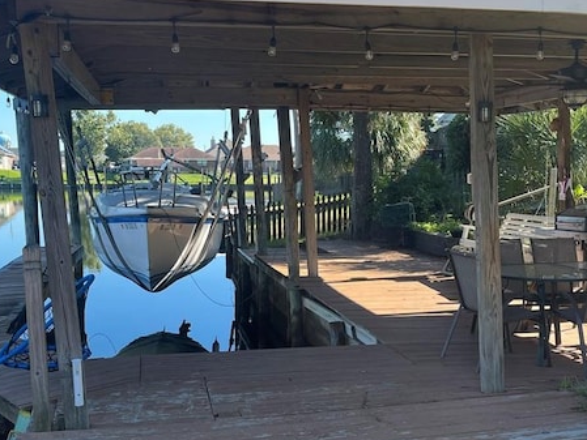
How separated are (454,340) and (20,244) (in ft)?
76.4

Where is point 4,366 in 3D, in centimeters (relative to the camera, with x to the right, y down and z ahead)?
(-240, 122, 600)

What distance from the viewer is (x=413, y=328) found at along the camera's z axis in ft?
21.0

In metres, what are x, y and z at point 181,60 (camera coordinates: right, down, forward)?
(-0.95, -1.34, 6.18)

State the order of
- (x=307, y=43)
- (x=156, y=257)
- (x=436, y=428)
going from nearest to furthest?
(x=436, y=428)
(x=307, y=43)
(x=156, y=257)

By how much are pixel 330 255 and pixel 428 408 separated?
25.6ft

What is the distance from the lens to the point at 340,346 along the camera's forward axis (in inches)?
235

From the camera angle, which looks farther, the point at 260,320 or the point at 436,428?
the point at 260,320

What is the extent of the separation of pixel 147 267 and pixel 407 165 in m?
7.31

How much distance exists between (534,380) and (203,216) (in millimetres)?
6422

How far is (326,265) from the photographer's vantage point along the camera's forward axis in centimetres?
1059

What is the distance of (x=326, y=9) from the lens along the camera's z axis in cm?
448

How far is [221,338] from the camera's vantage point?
12.0 meters

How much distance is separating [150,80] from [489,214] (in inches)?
164

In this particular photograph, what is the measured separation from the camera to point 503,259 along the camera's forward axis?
5.71 m

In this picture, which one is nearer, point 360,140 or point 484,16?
point 484,16

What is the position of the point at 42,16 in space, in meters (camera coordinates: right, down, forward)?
(-1.31, -1.07, 3.87)

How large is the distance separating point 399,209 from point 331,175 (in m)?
3.73

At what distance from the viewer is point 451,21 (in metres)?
4.39

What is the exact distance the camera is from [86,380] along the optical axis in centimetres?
492

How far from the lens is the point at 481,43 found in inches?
169

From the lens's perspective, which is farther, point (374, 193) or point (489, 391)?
point (374, 193)

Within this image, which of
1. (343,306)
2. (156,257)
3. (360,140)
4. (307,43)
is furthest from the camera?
(360,140)
